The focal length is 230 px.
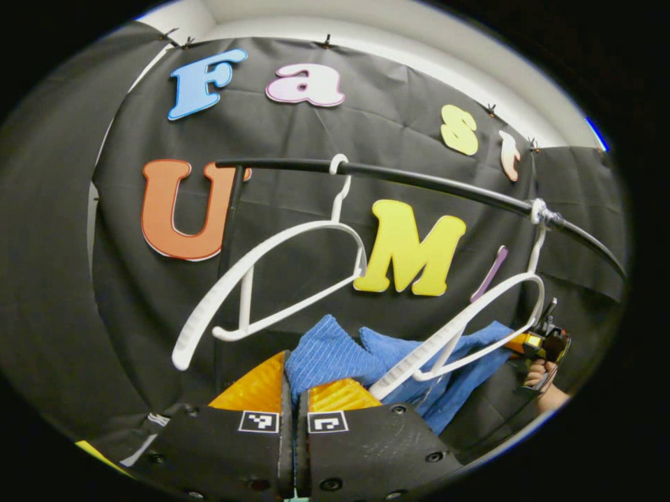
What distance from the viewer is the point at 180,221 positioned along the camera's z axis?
446 mm

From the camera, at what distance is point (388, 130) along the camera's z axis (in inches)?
20.20

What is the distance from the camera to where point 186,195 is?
0.439 m

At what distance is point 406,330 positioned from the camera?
675 mm

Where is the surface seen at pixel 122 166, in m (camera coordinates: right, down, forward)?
(-0.540, -0.267, 0.338)

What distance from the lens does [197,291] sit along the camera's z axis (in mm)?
493

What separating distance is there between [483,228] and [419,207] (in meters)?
0.306

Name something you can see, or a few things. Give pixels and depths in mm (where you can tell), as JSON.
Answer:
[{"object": "blue garment", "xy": [340, 353]}, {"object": "black rail", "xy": [430, 183], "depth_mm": 201}, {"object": "white hanger", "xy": [465, 328]}]

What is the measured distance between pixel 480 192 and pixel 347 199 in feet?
1.207

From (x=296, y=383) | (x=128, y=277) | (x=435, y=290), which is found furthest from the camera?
(x=435, y=290)

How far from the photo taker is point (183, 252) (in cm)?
44.8

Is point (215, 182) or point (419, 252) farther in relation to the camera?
point (419, 252)

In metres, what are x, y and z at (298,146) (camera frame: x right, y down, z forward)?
(-0.079, -0.287, 0.479)

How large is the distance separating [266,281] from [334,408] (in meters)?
0.483

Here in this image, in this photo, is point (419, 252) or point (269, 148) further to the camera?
point (419, 252)

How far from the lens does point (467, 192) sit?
18.6cm

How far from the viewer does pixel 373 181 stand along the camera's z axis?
0.527 m

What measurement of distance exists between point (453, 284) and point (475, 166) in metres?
0.453
